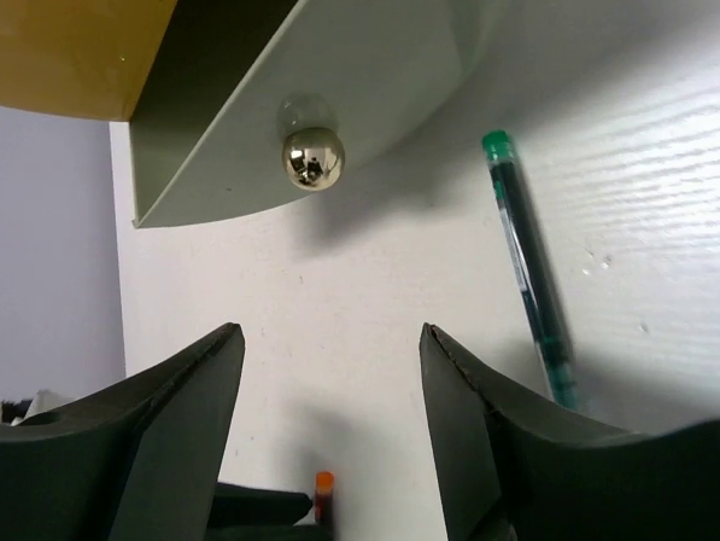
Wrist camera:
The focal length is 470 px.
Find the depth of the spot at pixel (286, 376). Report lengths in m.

Around 0.317 m.

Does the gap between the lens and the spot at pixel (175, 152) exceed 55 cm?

no

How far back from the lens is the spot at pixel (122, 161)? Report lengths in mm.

The depth is 709 mm.

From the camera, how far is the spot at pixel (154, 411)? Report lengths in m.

0.083 m.

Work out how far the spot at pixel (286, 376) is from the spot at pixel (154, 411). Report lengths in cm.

About 23.9 cm apart.

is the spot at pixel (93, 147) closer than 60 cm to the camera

no

